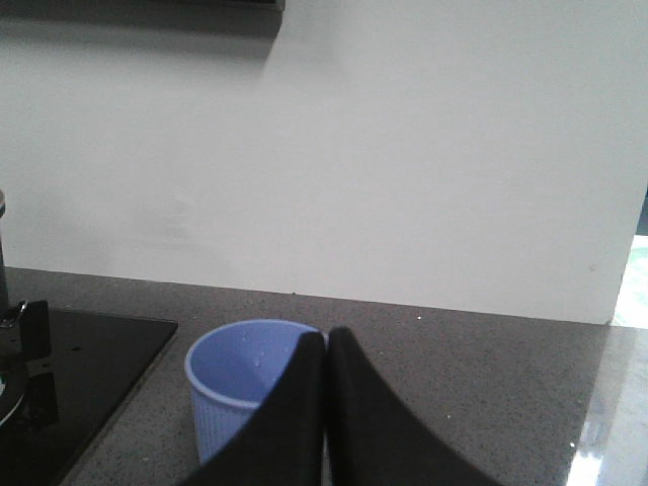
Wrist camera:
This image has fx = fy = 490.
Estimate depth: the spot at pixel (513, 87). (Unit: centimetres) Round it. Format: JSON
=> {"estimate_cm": 51}
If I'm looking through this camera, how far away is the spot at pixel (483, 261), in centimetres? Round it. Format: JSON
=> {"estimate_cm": 57}
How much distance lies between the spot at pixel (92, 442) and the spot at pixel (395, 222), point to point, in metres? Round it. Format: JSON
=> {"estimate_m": 0.36}
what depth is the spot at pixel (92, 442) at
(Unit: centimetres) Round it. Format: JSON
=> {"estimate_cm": 34}
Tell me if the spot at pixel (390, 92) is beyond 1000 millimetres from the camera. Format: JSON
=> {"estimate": false}
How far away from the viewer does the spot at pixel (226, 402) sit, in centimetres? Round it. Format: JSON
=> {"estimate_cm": 22}
